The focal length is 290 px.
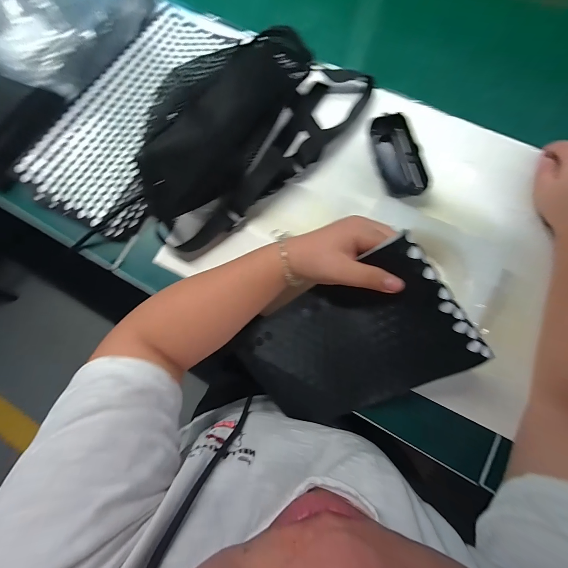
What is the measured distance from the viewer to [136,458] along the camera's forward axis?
0.644ft

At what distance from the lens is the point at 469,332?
24.2cm

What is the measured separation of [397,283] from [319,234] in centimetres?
8.1

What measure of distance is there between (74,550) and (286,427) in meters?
0.195

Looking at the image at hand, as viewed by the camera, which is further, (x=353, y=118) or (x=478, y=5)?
(x=478, y=5)

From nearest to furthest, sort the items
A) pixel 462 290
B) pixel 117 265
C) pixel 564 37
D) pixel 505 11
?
pixel 462 290 → pixel 117 265 → pixel 564 37 → pixel 505 11

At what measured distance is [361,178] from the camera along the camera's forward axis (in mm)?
342

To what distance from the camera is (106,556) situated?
151 millimetres

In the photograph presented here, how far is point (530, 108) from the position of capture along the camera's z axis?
0.526 meters

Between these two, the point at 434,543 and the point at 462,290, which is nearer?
the point at 434,543

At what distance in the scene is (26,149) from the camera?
36.4 centimetres

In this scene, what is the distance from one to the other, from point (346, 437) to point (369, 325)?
0.130 m

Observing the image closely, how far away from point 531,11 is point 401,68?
0.883 ft

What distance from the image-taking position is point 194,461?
8.89 inches

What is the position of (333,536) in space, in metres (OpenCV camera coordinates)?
(0.037, 0.190, 0.215)

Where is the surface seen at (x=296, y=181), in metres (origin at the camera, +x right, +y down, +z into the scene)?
(0.016, -0.128, 0.357)

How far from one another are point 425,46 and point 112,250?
85.7cm

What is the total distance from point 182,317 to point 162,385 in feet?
0.209

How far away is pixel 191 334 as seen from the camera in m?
0.288

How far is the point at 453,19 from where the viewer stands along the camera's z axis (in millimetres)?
651

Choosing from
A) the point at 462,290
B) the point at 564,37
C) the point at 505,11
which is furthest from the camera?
the point at 505,11

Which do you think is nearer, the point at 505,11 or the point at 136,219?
the point at 136,219

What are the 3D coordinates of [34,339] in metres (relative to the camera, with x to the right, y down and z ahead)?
(-1.006, 0.223, 1.150)
